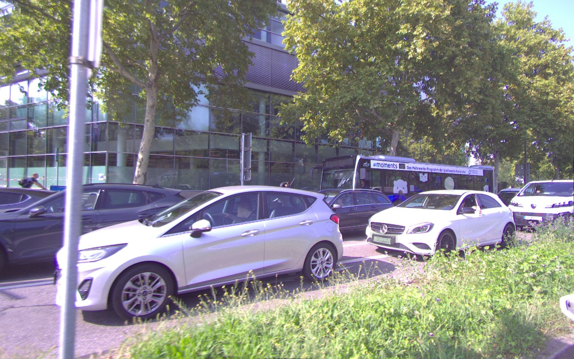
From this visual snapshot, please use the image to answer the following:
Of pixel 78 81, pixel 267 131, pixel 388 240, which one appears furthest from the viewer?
pixel 267 131

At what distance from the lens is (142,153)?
12.1 meters

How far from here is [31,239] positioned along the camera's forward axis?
16.0 feet

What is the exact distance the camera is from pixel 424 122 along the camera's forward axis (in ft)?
77.1

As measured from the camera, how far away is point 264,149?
105ft

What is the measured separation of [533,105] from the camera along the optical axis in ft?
76.0

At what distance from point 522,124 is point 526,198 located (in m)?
16.8

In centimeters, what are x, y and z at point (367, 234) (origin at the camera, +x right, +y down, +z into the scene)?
(177, 115, 668)

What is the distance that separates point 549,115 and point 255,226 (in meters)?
29.8

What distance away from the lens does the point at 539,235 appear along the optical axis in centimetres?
599

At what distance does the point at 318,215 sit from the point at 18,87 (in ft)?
45.9

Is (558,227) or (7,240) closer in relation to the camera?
(7,240)

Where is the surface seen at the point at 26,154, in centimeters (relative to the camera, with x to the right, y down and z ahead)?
(-4345, -434, 4867)

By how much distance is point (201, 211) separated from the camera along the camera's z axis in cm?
370

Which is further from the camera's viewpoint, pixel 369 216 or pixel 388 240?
pixel 369 216

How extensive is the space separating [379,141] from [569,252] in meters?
21.0

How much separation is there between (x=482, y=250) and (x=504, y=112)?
74.8 ft

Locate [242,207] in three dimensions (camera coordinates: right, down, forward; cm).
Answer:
(-69, 37, 436)

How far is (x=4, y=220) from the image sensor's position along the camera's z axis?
467cm

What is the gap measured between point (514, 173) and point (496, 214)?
1151 inches

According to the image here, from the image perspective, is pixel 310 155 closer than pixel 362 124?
No

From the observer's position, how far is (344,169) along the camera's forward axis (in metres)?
13.0

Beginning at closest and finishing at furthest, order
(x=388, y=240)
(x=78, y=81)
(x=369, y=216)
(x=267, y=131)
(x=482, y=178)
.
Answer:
(x=78, y=81) < (x=388, y=240) < (x=369, y=216) < (x=482, y=178) < (x=267, y=131)
